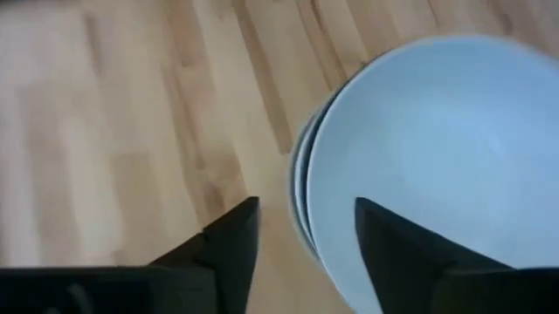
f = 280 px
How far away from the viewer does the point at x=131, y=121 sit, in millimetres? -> roughly 281 millimetres
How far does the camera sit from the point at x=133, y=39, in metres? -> roughly 0.296 metres
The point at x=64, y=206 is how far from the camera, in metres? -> roughly 0.267 metres
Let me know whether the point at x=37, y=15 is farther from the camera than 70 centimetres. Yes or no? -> no
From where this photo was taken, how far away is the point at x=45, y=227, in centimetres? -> roughly 26.4 centimetres
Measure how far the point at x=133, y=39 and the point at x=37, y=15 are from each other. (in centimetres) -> roughly 10.7 centimetres
